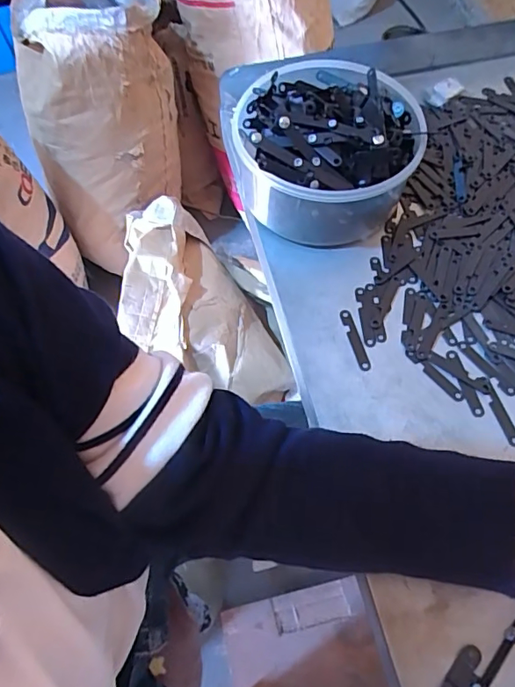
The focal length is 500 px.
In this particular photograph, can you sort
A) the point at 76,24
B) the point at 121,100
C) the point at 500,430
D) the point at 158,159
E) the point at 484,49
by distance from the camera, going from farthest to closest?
1. the point at 158,159
2. the point at 121,100
3. the point at 76,24
4. the point at 484,49
5. the point at 500,430

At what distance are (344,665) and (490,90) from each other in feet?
3.287

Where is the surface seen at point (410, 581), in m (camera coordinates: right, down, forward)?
(0.095, 0.148, 0.312)

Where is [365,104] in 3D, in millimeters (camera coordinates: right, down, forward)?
(81, -179, 377)

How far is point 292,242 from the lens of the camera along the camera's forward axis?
0.421 m

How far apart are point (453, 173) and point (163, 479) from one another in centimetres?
37.6

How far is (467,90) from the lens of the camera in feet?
1.643

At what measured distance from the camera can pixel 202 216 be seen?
5.051 ft

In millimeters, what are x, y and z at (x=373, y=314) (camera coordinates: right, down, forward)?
(91, -23, 394)

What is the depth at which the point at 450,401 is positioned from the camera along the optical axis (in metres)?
0.361

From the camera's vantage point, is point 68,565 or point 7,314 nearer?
point 7,314

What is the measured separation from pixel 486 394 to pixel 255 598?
0.863m

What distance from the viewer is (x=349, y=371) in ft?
1.227

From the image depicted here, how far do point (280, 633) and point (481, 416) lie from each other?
33.72 inches

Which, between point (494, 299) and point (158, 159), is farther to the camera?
point (158, 159)

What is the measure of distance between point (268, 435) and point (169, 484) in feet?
0.214

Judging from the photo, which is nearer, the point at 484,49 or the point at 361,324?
the point at 361,324

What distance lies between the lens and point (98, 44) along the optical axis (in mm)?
920

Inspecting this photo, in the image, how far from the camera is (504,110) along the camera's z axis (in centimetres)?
49.7

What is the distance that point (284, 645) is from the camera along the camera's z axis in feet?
3.291

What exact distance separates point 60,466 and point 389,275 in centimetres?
28.9

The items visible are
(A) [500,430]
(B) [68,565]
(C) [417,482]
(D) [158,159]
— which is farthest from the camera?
(D) [158,159]

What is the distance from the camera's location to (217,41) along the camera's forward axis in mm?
1130
